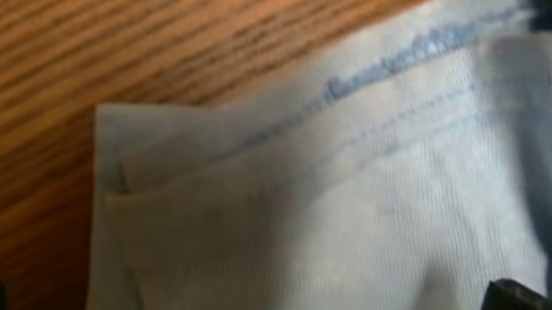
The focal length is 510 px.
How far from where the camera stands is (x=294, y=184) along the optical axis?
0.116 meters

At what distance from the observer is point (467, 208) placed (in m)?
0.119

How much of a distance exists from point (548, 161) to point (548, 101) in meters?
0.014

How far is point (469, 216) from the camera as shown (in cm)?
12.0

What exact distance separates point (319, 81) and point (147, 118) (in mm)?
39

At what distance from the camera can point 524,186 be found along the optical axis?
0.122 meters

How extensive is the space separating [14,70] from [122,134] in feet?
0.091

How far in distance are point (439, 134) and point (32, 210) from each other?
3.59 inches

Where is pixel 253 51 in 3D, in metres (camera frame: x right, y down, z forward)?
(-0.005, -0.024, 0.115)

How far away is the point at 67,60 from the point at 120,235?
40mm

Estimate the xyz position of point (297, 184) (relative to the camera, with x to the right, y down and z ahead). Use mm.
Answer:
(5, 7, 116)

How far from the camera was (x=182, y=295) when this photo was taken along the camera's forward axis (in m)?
0.112

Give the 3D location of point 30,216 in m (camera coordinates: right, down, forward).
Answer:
(-0.053, 0.013, 0.109)

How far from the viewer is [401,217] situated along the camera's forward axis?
0.389ft

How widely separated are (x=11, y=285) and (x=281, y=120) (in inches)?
2.70

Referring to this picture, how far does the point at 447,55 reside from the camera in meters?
0.117

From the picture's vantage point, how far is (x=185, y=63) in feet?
0.373

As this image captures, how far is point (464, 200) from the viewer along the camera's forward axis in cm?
11.9
